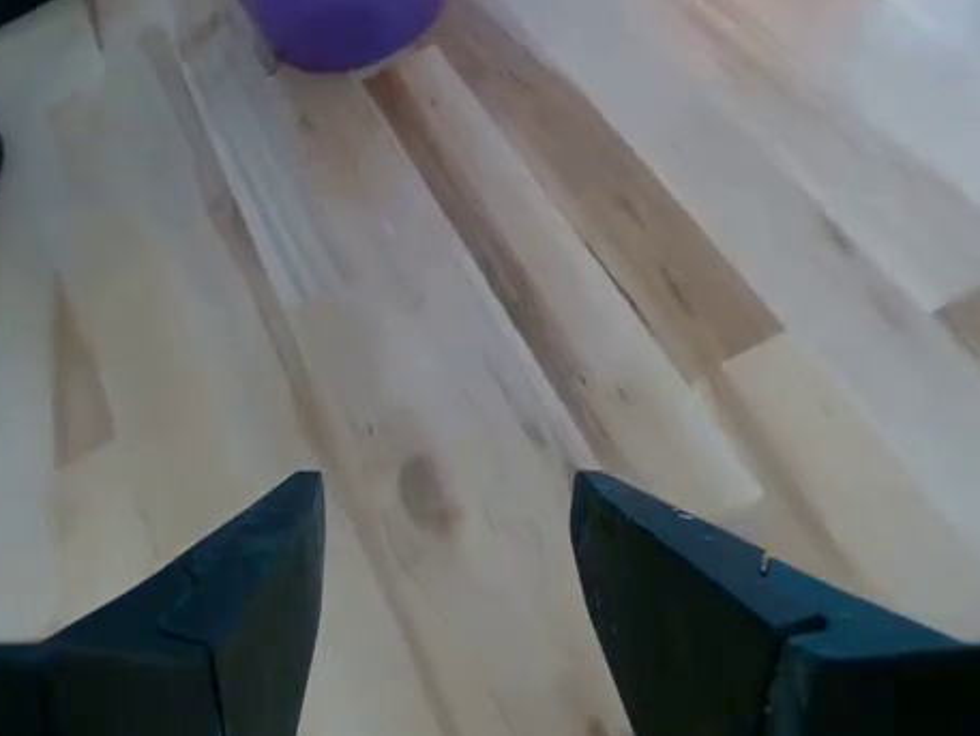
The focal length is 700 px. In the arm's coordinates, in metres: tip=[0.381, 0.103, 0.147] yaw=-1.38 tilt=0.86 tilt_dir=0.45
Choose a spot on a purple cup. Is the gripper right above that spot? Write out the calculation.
Purple cup: at (329, 33)
Spot straight below the gripper: (550, 622)
Gap right in the image ≈ -0.081 m
Gap up in the image ≈ 0.290 m
Image right, in the arm's axes = (cos(yaw), sin(yaw)) = (cos(-1.38), sin(-1.38)) = (0.190, -0.982)
Image up, in the arm's axes = (-sin(yaw), cos(yaw)) = (0.982, 0.190)
Move = gap right · image right + gap up · image up = -0.081 · (0.190, -0.982) + 0.290 · (0.982, 0.190) = (0.269, 0.135) m
Target = tip + move = (0.381, 0.103) + (0.269, 0.135) = (0.650, 0.238) m
Distance to move = √(0.269² + 0.135²) = 0.301 m
Lined up (within 0.02 m)? 0.301 ≥ 0.02, so no
